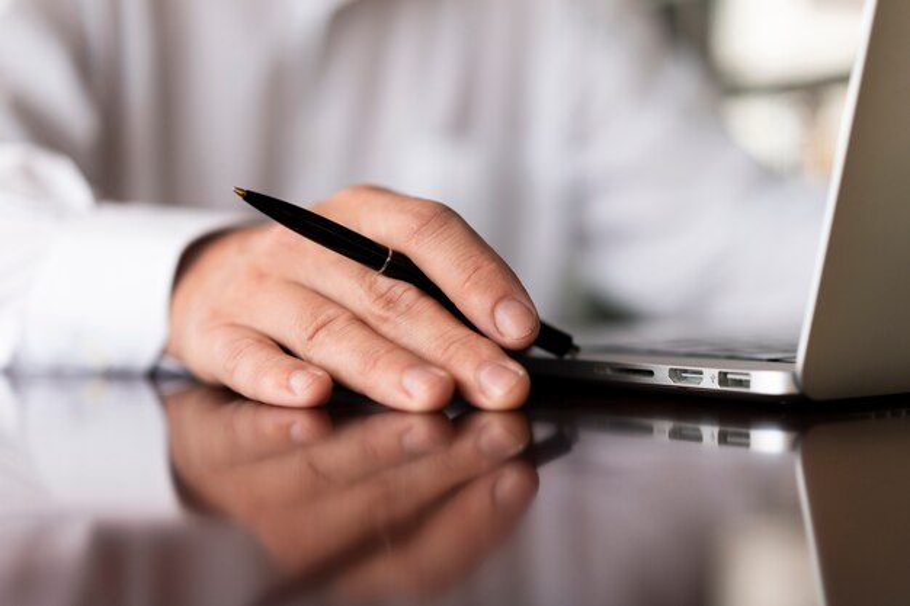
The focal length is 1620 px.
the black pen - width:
0.01 m
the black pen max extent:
0.13 m
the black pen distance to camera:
0.58 m
